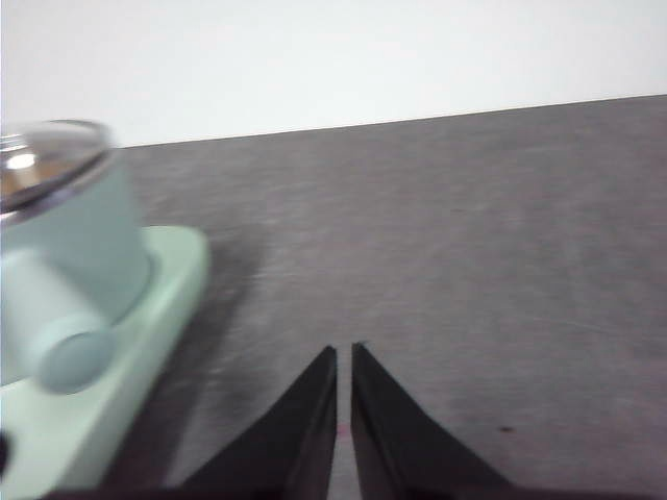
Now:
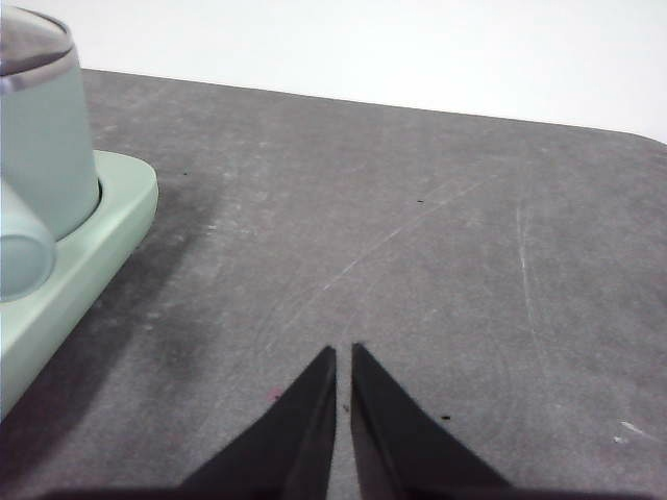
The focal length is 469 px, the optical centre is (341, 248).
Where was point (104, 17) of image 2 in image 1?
[141, 99]
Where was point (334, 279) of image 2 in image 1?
[378, 306]
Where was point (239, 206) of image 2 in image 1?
[282, 251]
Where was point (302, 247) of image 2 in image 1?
[345, 279]
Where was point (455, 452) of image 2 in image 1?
on the gripper
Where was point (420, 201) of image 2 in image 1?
[457, 211]
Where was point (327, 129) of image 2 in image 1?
[357, 157]
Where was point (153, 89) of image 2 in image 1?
[195, 153]
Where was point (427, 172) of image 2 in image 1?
[460, 179]
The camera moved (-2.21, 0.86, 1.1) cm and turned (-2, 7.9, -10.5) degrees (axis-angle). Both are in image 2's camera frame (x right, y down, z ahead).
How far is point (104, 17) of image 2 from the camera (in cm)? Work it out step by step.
Same point in image 1: (141, 99)
Lens distortion: small
Without the rotation = (141, 99) rotated by (2, -7.9, 10.5) degrees = (92, 27)
Parallax in x = 92 - 104 = -12 px
Pixels from centre = 92 - 341 = -249 px
Depth = (focal length * move right - pixels from centre * move ahead) / parallax = (469 * (-2.21) - (-249) * 1.1) / (-12) = (-1036.49 - (-273.9)) / (-12) = -762.59 / (-12) = 63.5 cm
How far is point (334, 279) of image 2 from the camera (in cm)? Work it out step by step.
Same point in image 1: (378, 306)
Lens distortion: small
Without the rotation = (378, 306) rotated by (2, -7.9, 10.5) degrees = (304, 289)
Parallax in x = 304 - 334 = -30 px
Pixels from centre = 304 - 341 = -37 px
Depth = (focal length * move right - pixels from centre * move ahead) / parallax = (469 * (-2.21) - (-37) * 1.1) / (-30) = (-1036.49 - (-40.7)) / (-30) = -995.79 / (-30) = 33.2 cm
